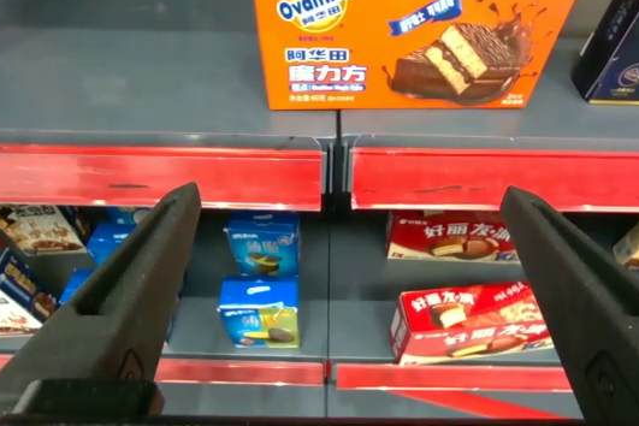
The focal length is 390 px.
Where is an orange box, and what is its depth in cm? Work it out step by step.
Position in the image: (366, 51)
Edge pixels: (261, 51), (550, 51)
Apparent size = 550 − 261 = 289 px
Real size ≈ 17.0 cm
Depth = focal length × real size / apparent size = 390 × 17.0 / 289 = 22.9 cm
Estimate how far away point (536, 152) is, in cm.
24.0
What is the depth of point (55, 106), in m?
0.27
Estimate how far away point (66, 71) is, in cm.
29.9
